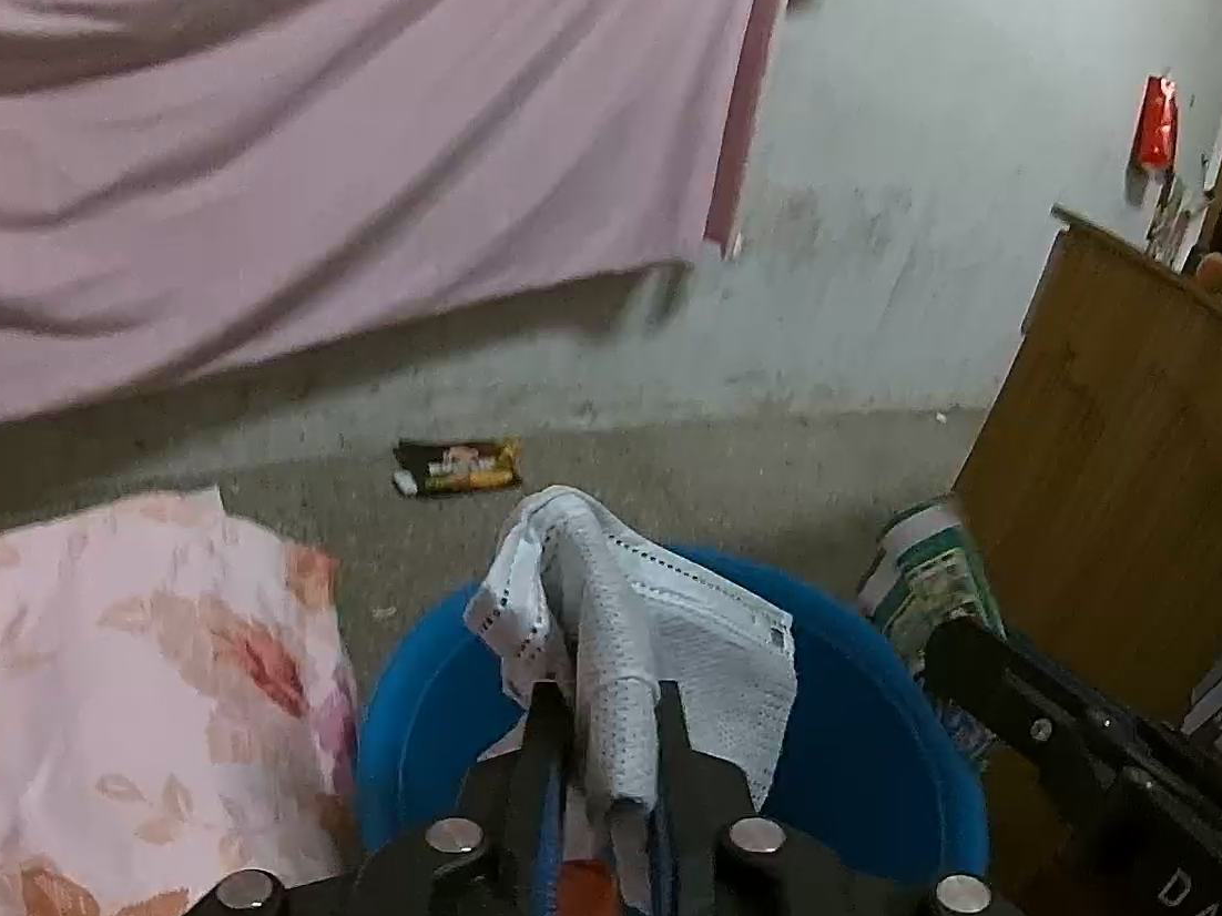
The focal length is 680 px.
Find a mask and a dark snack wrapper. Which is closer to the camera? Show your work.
Mask: pixel (648, 635), depth ≈ 11.6 cm
Dark snack wrapper: pixel (459, 464), depth ≈ 119.4 cm
Compare the depths: 11.6 < 119.4
Closer to the camera: mask
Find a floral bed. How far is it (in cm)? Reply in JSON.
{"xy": [39, 670], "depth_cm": 18.4}
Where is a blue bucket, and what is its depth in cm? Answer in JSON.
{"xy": [913, 780], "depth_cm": 28.0}
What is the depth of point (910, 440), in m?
1.692
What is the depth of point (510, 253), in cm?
95.6
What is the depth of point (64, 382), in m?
0.704
